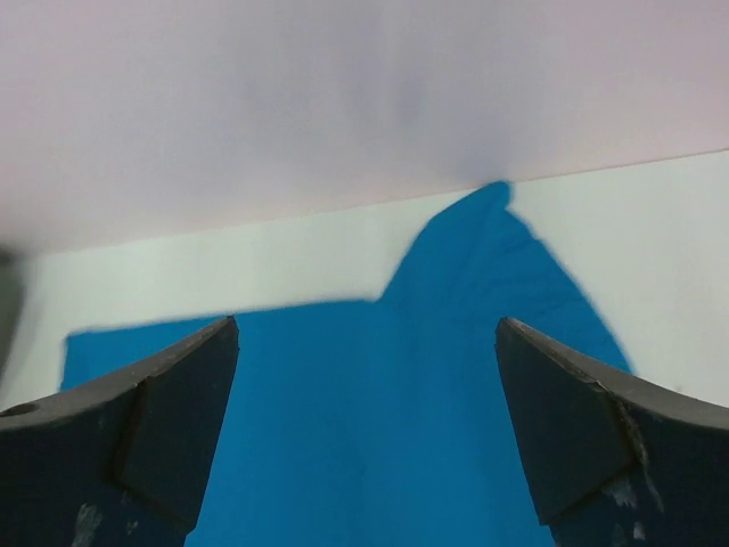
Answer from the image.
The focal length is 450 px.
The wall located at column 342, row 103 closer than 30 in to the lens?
yes
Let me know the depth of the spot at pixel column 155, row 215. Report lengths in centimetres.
The spot at pixel column 155, row 215 sits about 53.7 cm away.
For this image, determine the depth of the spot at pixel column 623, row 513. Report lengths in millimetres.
Roughly 76 mm.
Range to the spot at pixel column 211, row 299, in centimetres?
About 52.4 cm.
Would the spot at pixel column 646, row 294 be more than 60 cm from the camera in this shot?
no
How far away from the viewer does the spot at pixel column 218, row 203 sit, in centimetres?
It's roughly 52.0 cm from the lens.
